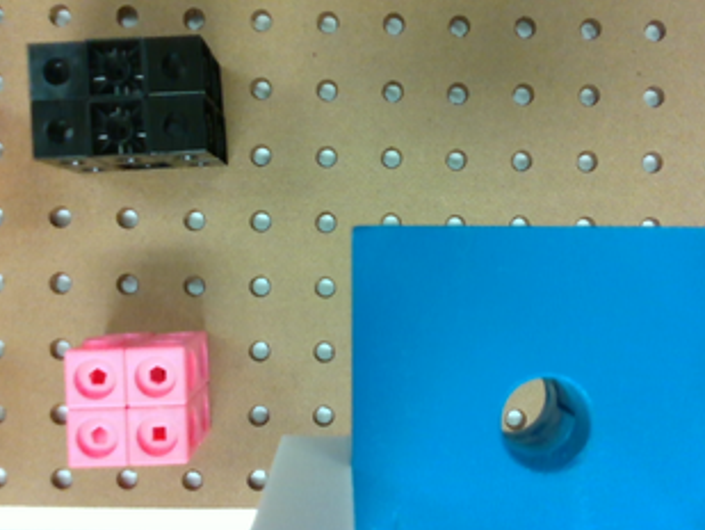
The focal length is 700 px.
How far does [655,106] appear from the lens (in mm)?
265

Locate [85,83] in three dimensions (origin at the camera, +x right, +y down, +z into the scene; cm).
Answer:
(-8.4, -5.7, 22.5)

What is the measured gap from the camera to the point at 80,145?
22.5 centimetres

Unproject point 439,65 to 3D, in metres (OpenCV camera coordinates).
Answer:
(0.032, -0.075, 0.263)

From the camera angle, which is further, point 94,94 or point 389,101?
point 389,101

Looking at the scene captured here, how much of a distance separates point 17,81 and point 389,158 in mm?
140

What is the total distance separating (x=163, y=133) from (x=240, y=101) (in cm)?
4.6

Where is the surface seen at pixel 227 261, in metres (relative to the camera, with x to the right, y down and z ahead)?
(-0.047, -0.001, 0.263)

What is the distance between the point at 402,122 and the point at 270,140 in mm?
50

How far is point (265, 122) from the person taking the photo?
262mm

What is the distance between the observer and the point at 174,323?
0.866 ft

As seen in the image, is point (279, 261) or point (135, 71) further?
point (279, 261)

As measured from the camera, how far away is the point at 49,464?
26.5 centimetres

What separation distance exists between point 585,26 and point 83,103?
0.183 meters

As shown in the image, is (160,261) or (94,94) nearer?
(94,94)

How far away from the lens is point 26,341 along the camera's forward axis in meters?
0.264

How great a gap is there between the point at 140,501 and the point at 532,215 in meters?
0.182

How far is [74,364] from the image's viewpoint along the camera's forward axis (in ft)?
0.743

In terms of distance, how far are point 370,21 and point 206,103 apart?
7.4 cm

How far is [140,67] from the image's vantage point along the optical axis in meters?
0.227

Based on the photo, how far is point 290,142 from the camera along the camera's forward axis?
0.263 m
